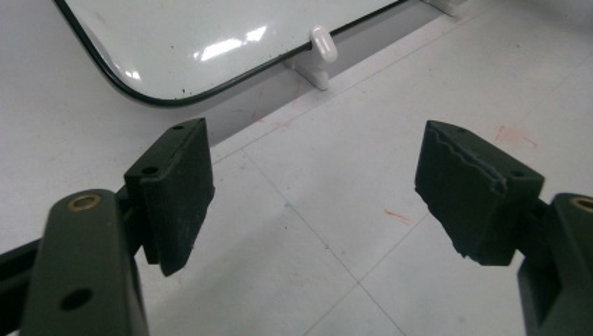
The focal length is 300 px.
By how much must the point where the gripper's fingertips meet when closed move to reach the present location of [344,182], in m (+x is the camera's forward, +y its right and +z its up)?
(0.059, 0.022, -0.013)

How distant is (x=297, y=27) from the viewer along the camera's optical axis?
0.177 metres

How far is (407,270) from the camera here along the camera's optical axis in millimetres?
144

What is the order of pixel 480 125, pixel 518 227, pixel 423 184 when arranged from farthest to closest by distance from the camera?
pixel 480 125 → pixel 423 184 → pixel 518 227

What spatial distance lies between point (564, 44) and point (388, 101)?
0.204 meters

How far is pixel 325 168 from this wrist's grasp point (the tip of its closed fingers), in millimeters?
64

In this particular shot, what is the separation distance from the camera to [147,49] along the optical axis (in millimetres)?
136

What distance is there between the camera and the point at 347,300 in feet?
0.437

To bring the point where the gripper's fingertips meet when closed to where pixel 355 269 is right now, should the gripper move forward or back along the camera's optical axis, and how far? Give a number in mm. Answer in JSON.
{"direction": "forward", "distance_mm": 34}

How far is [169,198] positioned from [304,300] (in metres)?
0.083

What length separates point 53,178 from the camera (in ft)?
0.491

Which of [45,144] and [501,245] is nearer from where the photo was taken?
[501,245]

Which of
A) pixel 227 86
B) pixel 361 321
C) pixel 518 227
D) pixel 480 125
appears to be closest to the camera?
pixel 518 227

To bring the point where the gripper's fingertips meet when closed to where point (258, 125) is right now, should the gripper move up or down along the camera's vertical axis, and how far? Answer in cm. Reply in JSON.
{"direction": "up", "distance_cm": 2.1}

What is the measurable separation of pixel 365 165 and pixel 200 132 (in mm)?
104

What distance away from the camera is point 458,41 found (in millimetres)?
257

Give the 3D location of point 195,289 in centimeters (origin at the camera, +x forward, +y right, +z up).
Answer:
(12.9, -4.3, -5.1)

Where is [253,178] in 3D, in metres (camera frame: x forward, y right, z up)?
(0.162, -0.023, -0.005)

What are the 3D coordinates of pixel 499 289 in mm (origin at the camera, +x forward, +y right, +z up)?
(144, 97, -58)

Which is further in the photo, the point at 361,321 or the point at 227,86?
the point at 227,86

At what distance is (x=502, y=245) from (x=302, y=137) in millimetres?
120

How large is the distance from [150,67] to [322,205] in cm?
10.5

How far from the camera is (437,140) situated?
96 millimetres

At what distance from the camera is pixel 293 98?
19.8cm

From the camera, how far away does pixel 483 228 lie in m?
0.079

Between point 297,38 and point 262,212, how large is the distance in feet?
0.335

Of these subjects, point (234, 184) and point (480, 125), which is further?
point (480, 125)
